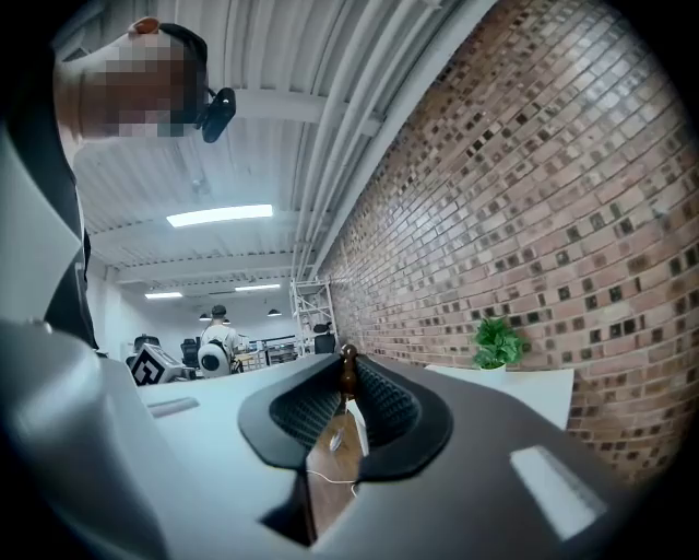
Q: What's the camera's distance to the point at (305, 152)?
(A) 4.38 m
(B) 7.30 m
(C) 1.57 m
(D) 2.62 m
A: (C)
Q: The point at (244, 217) — depth?
(A) 1.54 m
(B) 2.84 m
(C) 0.83 m
(D) 0.45 m
A: (A)
Q: How far does the point at (272, 301) sit from the point at (482, 282)?
(A) 1.93 m
(B) 3.10 m
(C) 4.99 m
(D) 1.20 m
A: (C)
Q: Please tell me the depth of the point at (307, 171) as seen from the camera.
(A) 1.82 m
(B) 1.02 m
A: (A)
Q: Compared with the point at (482, 282), is the point at (301, 271) farther from the camera?
(A) Yes
(B) No
A: (A)
Q: I need to know: is the point at (272, 301) over 2 m from the camera?
(A) Yes
(B) No
A: (A)
Q: Guess how far the point at (210, 259) is from the lens.
(A) 1.48 m
(B) 3.06 m
A: (B)
Q: How far does the point at (244, 217) sit from the point at (210, 259)?
(A) 2.53 m
(B) 4.07 m
(C) 0.98 m
(D) 1.57 m
A: (A)
